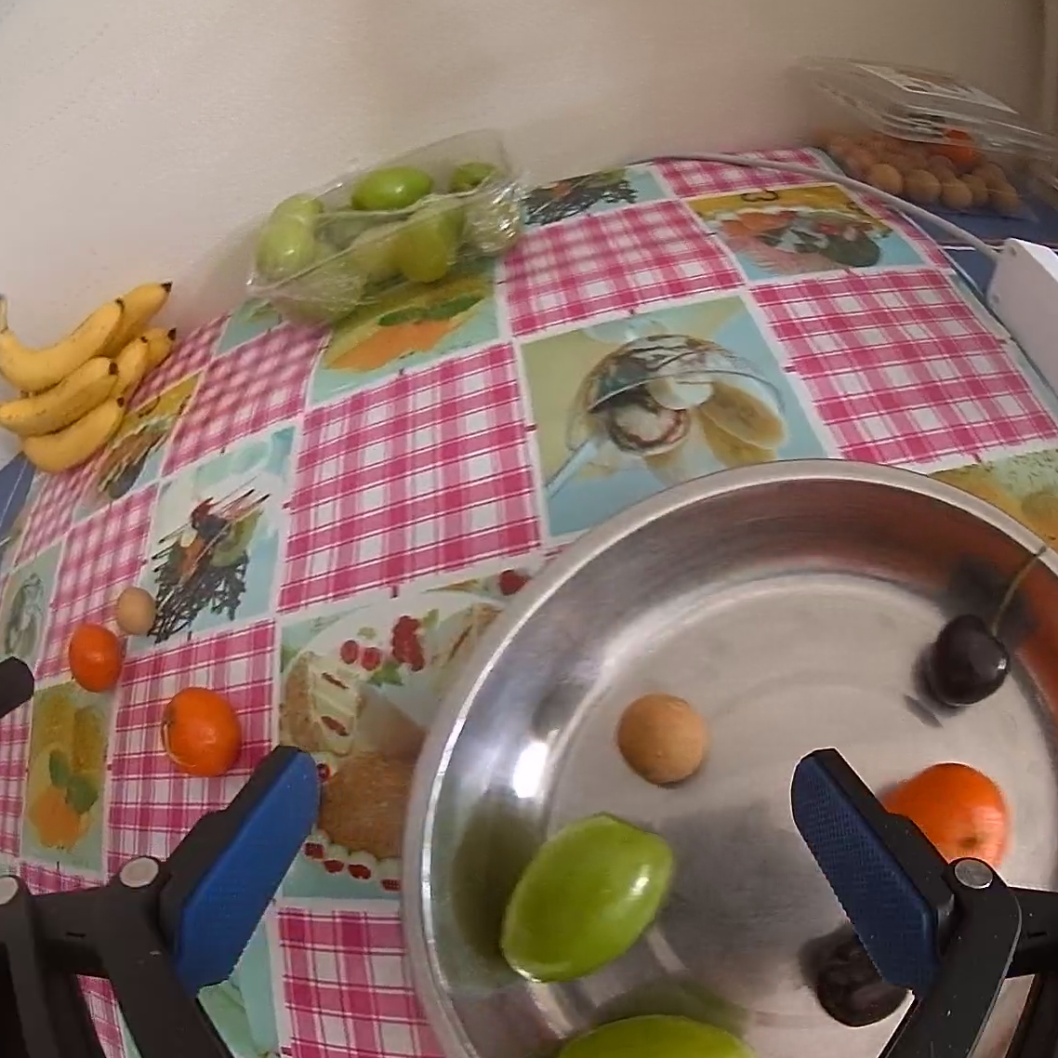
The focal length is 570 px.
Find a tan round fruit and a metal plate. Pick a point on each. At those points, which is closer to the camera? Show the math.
Tan round fruit: at (661, 734), depth ≈ 15.5 cm
Metal plate: at (780, 596), depth ≈ 18.1 cm
Compare the depths: 15.5 < 18.1
Closer: tan round fruit
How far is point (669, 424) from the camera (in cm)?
22.7
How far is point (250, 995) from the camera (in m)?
0.16
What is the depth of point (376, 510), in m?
0.25
